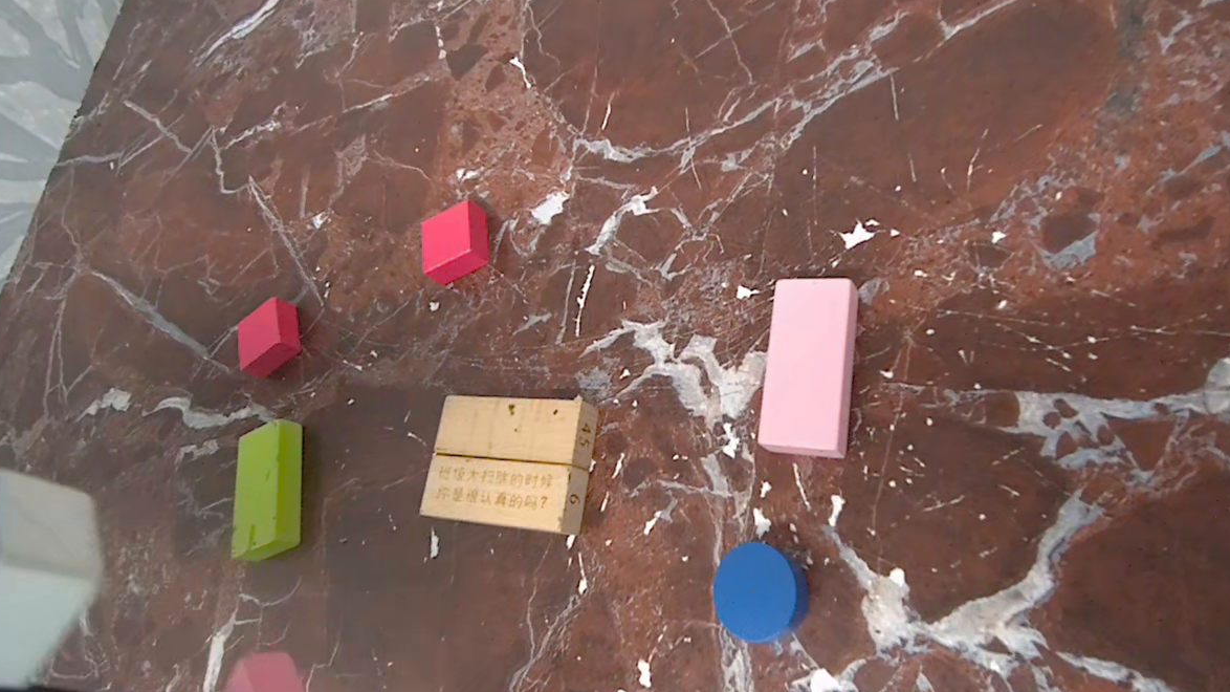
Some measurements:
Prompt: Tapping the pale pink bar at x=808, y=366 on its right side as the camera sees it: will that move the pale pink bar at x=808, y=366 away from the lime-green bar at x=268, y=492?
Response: no

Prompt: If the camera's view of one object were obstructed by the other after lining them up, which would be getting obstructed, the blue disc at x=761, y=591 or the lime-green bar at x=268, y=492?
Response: the lime-green bar

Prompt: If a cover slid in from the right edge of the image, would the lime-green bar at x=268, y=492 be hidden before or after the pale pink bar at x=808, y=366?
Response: after

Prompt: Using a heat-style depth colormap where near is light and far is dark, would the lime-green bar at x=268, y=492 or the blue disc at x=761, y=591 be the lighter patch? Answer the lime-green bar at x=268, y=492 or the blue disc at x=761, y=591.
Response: the blue disc

